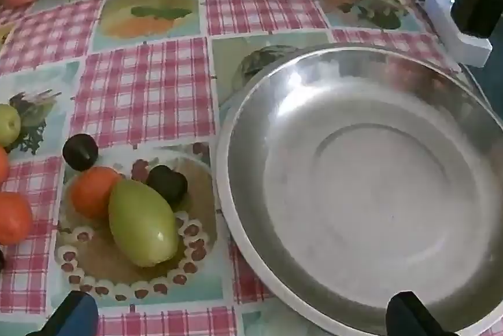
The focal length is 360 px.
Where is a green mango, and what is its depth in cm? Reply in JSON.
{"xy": [143, 223], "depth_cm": 19.2}
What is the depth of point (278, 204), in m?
0.232
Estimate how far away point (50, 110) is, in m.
0.281
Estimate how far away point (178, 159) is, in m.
0.252
